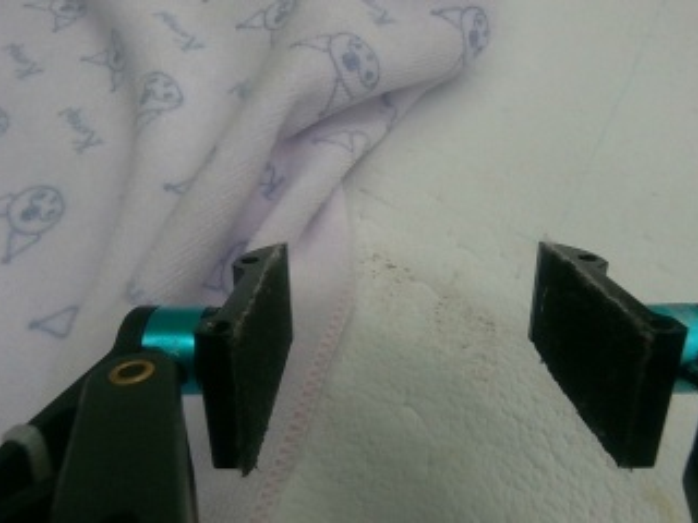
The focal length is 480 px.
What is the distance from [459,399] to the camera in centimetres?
12.7

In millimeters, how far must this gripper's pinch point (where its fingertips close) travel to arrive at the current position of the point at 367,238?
46

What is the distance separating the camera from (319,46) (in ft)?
0.445

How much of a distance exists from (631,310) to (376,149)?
0.122 metres

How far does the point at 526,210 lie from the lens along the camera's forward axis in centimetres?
16.3

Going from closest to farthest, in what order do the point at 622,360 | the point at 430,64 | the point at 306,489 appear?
the point at 622,360
the point at 306,489
the point at 430,64

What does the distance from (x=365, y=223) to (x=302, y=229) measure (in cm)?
2.3

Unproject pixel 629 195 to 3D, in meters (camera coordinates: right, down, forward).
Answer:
(0.101, -0.024, 0.167)

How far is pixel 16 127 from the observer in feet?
0.596

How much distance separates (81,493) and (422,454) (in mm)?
88

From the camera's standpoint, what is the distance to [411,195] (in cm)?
16.5

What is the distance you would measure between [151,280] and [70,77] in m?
0.139

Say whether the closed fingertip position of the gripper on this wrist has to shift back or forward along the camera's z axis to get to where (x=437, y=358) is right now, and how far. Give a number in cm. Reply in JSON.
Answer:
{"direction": "forward", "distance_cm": 2.1}

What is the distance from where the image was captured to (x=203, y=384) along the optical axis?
0.069 m

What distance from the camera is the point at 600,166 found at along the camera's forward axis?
0.174 meters

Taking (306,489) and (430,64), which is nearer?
(306,489)

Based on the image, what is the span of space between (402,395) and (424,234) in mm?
55

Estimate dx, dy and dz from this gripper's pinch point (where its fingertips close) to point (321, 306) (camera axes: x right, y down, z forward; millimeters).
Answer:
(-20, 7, 30)

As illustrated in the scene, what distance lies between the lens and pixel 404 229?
15.7cm

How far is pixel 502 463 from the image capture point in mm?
118

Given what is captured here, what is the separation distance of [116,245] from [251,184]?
0.047 meters

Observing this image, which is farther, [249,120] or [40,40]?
[40,40]

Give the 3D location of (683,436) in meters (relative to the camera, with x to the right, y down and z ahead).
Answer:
(0.088, 0.046, 0.120)

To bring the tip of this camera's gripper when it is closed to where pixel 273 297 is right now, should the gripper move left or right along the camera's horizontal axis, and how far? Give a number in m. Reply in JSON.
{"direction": "left", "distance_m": 0.026}

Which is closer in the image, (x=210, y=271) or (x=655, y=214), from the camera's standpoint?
(x=210, y=271)

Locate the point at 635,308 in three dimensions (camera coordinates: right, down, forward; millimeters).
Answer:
(45, 7, 73)

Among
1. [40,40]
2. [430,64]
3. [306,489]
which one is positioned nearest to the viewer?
[306,489]
